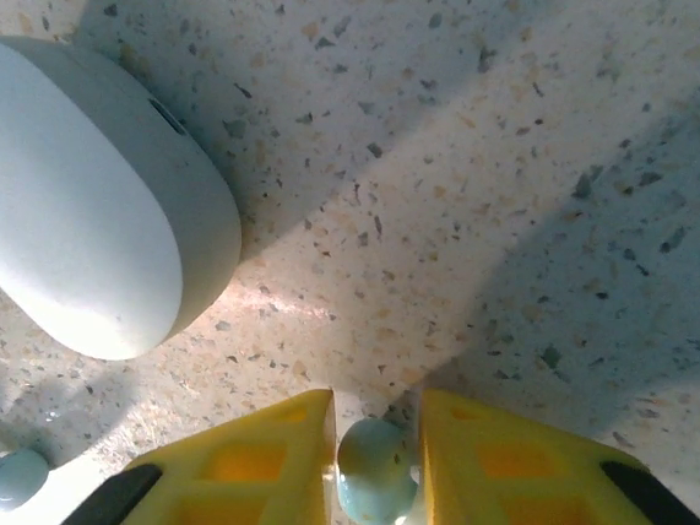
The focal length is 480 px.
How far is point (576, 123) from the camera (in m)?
0.074
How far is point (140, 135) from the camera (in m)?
0.075
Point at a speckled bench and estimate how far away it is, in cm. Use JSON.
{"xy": [466, 120], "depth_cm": 7.8}
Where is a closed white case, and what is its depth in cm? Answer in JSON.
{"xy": [86, 243], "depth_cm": 7.4}
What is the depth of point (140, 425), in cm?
12.3
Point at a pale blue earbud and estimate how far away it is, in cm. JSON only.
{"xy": [374, 470], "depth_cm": 9.0}
